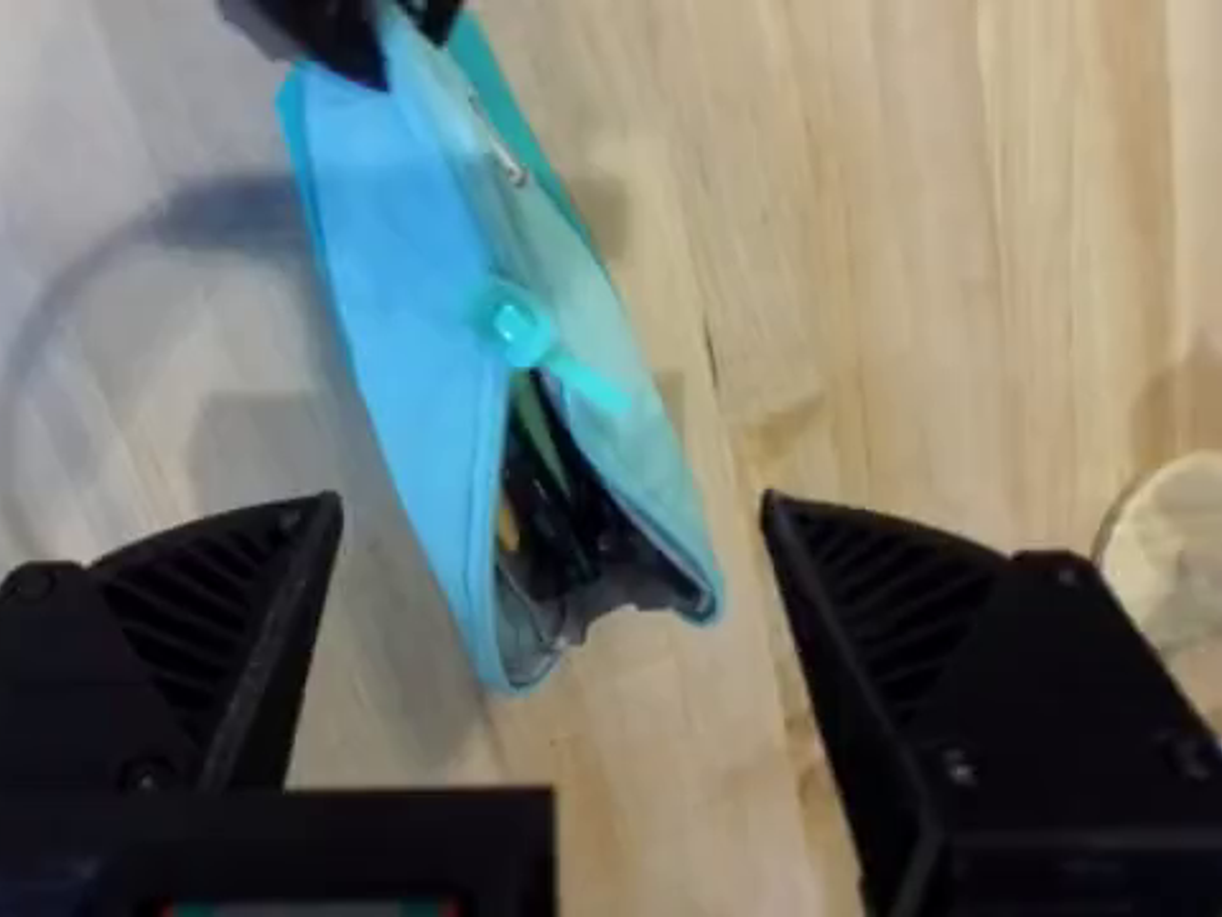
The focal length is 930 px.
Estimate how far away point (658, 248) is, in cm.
36.8
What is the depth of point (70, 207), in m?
0.317
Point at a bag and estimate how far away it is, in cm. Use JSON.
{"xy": [533, 449], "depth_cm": 33.6}
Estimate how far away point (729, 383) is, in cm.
39.0
